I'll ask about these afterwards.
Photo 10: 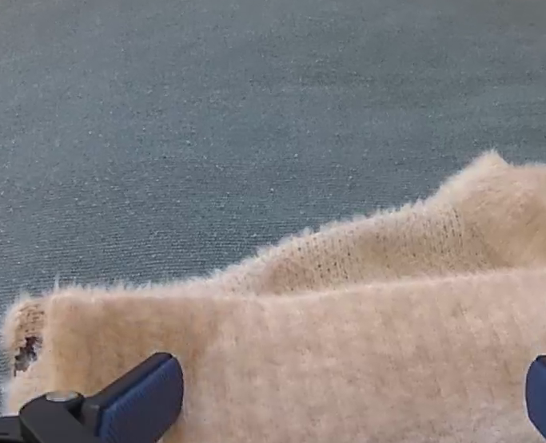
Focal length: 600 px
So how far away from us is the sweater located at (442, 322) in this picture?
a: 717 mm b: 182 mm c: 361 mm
b
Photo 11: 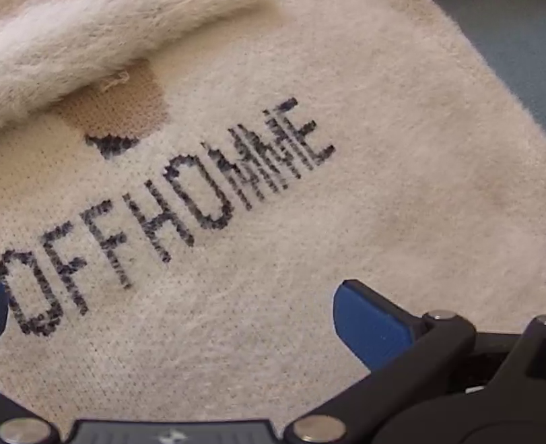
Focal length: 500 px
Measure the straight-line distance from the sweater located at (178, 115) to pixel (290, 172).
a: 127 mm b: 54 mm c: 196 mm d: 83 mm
b
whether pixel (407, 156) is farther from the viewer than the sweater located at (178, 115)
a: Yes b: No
a
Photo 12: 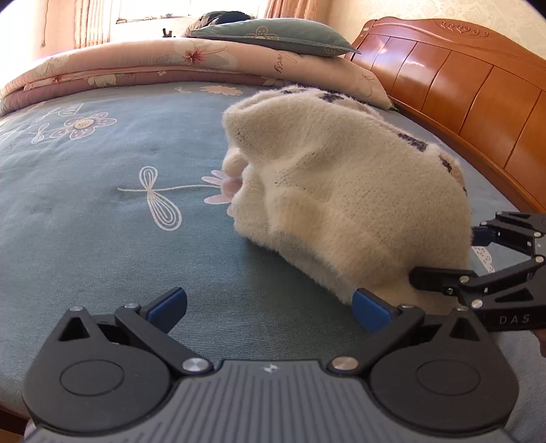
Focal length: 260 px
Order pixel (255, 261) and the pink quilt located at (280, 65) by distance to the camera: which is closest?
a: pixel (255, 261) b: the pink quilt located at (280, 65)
a
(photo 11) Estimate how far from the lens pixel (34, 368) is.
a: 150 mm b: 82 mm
a
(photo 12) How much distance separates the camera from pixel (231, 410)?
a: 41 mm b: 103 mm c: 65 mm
a
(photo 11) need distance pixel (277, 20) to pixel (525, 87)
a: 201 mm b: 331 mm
a
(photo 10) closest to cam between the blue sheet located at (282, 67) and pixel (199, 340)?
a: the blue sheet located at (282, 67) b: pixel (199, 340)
b
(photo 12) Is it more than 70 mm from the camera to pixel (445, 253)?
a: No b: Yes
b
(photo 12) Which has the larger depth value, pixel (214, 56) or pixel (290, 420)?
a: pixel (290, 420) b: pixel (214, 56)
b
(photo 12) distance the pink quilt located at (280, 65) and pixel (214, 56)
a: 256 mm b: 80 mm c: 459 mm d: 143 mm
a
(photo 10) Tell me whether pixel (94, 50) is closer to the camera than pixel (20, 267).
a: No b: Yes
a
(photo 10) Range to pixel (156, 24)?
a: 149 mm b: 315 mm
b
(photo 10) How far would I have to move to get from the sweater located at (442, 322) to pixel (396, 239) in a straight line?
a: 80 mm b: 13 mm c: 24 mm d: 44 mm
d
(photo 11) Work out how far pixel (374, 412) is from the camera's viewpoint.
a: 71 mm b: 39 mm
a
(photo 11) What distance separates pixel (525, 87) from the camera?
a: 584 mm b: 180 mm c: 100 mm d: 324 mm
d
